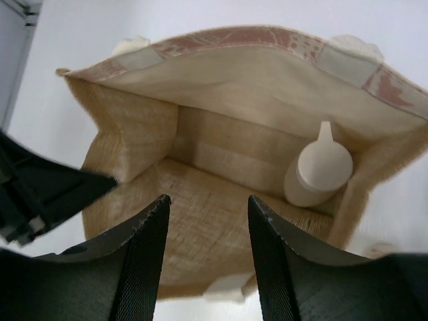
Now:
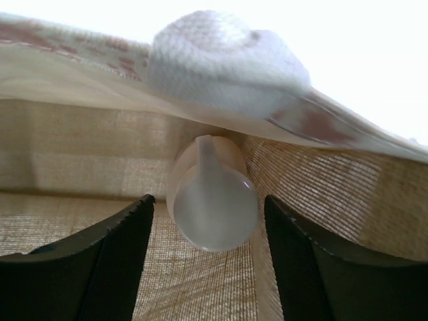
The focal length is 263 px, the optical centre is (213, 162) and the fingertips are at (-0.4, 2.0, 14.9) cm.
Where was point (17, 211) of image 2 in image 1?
[181, 174]
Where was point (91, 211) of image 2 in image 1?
[224, 187]
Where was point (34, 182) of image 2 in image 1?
[194, 160]
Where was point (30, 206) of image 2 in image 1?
[189, 173]
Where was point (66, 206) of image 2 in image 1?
[209, 179]
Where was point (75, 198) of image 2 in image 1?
[216, 177]
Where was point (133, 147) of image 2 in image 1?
[262, 153]
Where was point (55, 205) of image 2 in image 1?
[203, 177]
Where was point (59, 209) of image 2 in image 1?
[205, 180]
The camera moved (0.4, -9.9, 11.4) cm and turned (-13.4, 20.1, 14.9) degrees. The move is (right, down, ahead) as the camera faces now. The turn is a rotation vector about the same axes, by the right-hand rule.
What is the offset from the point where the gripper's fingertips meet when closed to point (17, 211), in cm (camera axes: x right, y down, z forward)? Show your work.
Match in image 1: (181, 174)
Lens distortion: small
Corrected for the turn = (181, 174) rotated by (13.4, -20.1, -14.9) degrees = (75, 132)
Shift in y = 132 - 211 = -79 px
Pixels from centre = 132 - 162 = -30 px
Depth = (focal length * move down - pixels from centre * move ahead) / shift = (263 * (-9.9) - (-30) * 11.4) / (-79) = (-2603.7 - (-342)) / (-79) = -2261.7 / (-79) = 28.6 cm
Right of the camera: about -21.7 cm
Down from the camera: about 5.4 cm
From the fingertips = (right, down, depth) - fingertips = (-21.7, 5.4, 28.6) - (-0.4, 2.0, 14.9) = (-21.3, 3.4, 13.7) cm
Between the fingers? no
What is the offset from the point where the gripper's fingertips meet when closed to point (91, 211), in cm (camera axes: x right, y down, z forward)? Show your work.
Match in image 1: (224, 187)
Lens distortion: small
Corrected for the turn = (224, 187) rotated by (13.4, -20.1, -14.9) degrees = (128, 134)
Shift in y = 134 - 211 = -77 px
Pixels from centre = 134 - 162 = -28 px
Depth = (focal length * move down - pixels from centre * move ahead) / shift = (263 * (-9.9) - (-28) * 11.4) / (-77) = (-2603.7 - (-319.2)) / (-77) = -2284.5 / (-77) = 29.7 cm
Right of the camera: about -13.9 cm
Down from the camera: about 5.6 cm
From the fingertips = (right, down, depth) - fingertips = (-13.9, 5.6, 29.7) - (-0.4, 2.0, 14.9) = (-13.5, 3.6, 14.8) cm
Between the fingers? no
